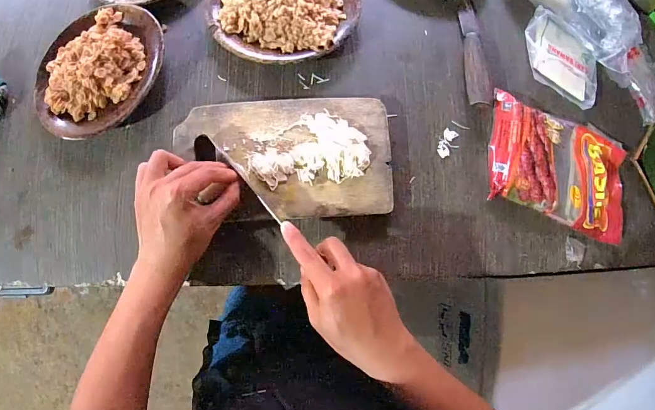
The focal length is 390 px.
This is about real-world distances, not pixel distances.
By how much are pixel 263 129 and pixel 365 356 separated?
25.5 cm

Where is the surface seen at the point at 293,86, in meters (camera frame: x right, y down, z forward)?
(-0.038, -0.140, 0.439)

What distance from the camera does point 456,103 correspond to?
46.0 cm

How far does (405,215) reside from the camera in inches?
17.30

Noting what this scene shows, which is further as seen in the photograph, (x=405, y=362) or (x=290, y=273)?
(x=290, y=273)

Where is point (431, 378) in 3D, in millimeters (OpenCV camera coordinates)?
(98, 154, 317)

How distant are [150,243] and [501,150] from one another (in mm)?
408

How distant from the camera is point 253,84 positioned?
43.4cm

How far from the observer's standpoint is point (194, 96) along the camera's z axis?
0.43 m

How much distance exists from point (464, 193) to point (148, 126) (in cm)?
38.4

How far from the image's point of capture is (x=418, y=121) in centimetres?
45.3

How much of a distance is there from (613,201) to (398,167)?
13.60 inches

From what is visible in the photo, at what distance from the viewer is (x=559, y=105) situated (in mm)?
481

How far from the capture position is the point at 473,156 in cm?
45.5

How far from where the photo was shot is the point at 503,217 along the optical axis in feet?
1.47

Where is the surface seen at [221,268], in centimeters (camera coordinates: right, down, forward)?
(-11.5, 6.8, 40.6)

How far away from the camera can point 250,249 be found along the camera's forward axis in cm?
41.0

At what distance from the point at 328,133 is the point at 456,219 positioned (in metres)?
0.18

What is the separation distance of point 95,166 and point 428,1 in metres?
0.49
